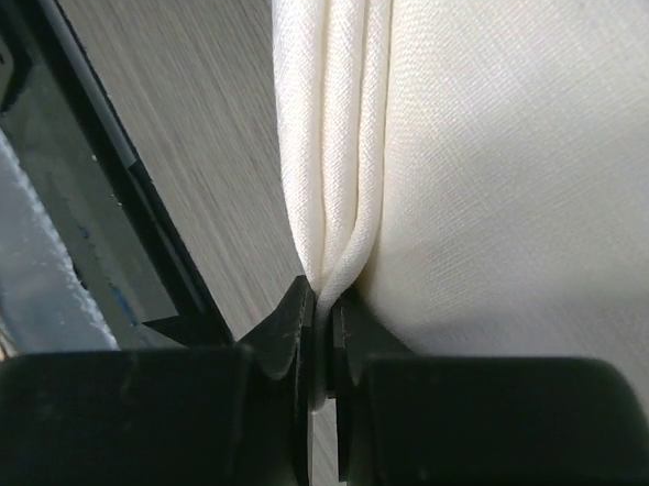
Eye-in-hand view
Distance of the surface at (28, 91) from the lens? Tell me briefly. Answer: The surface at (28, 91) sits about 25.3 centimeters away.
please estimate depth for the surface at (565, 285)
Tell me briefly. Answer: 10.0 centimeters, roughly.
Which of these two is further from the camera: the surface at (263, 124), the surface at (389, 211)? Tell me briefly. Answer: My answer is the surface at (263, 124).
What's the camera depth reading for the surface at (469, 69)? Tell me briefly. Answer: Maybe 9.7 centimeters.
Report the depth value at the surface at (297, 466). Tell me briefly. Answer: I'd estimate 8.4 centimeters.
